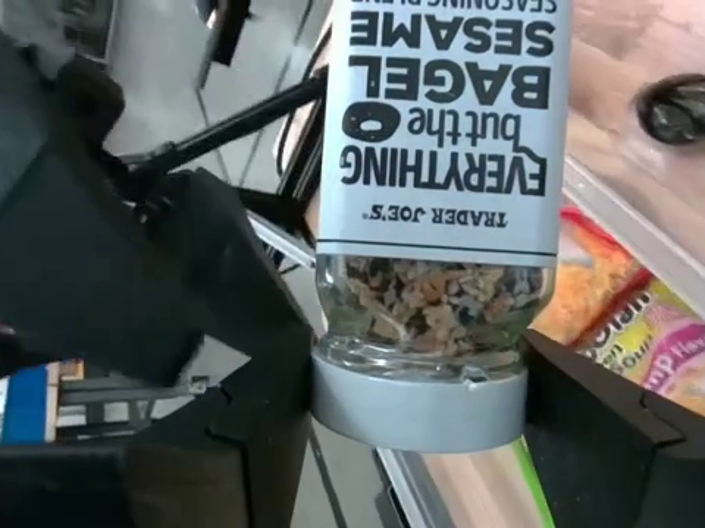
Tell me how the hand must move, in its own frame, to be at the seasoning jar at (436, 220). right: 0 centimeters, up: 3 centimeters, back: 2 centimeters
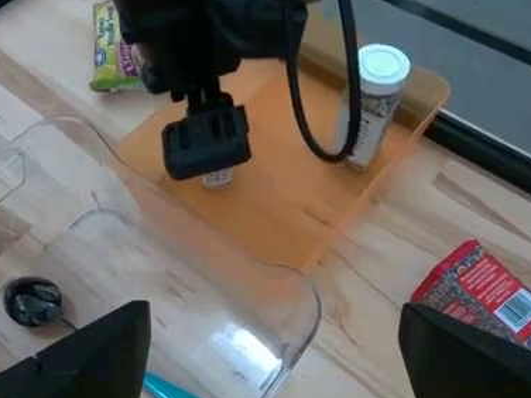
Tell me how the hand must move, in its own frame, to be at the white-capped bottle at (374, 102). right: 10 centimeters, up: 3 centimeters, forward: 29 centimeters
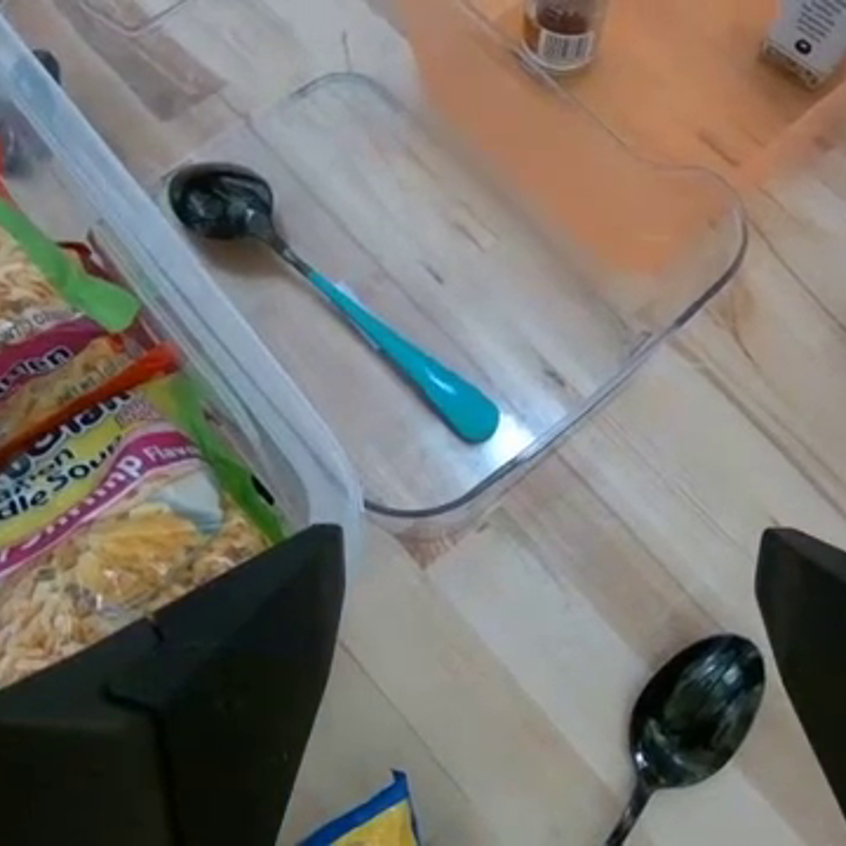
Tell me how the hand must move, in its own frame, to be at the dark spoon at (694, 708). right: 7 centimeters, down: 14 centimeters, forward: 13 centimeters
